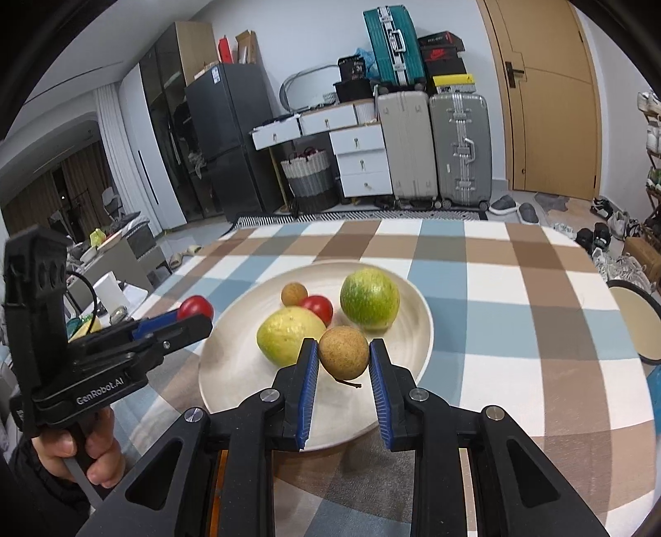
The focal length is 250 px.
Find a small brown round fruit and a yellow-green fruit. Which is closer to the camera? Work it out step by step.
Small brown round fruit: pixel (294, 291), depth ≈ 25.2 cm
Yellow-green fruit: pixel (281, 334), depth ≈ 18.1 cm
Compare the depths: 18.1 < 25.2
Closer to the camera: yellow-green fruit
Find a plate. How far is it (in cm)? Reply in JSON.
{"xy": [235, 370], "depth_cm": 21.4}
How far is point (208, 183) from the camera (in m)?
2.203
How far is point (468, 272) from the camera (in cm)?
26.2
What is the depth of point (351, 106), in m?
1.331
